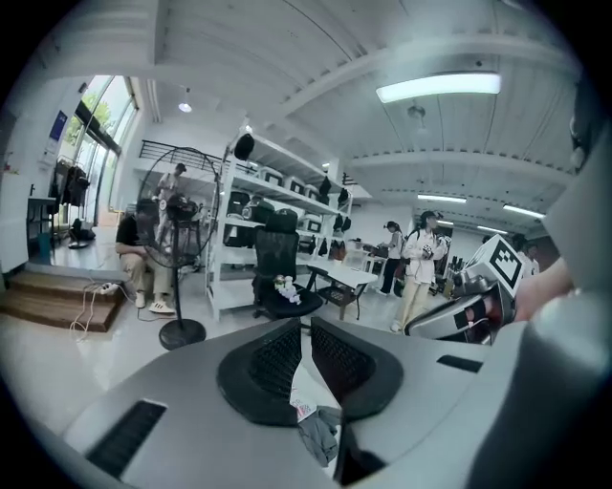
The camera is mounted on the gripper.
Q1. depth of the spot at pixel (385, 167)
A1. Its depth is about 282.9 cm.

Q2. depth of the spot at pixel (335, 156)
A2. Its depth is about 268.2 cm.

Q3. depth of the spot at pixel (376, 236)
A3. Its depth is about 522.0 cm.

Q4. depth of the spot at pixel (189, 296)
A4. Its depth is about 152.3 cm.

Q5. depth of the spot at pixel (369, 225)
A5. Its depth is about 541.7 cm.

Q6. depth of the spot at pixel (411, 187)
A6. Its depth is about 331.4 cm.

